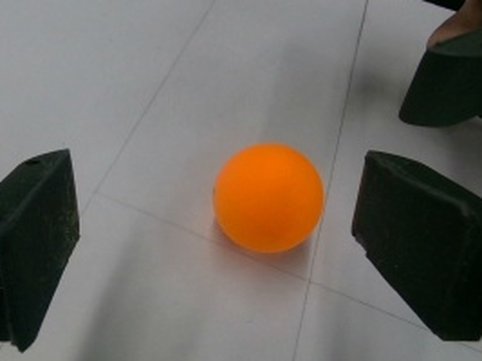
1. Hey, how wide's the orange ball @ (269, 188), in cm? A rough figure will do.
4 cm
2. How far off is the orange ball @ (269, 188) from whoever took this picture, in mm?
130 mm
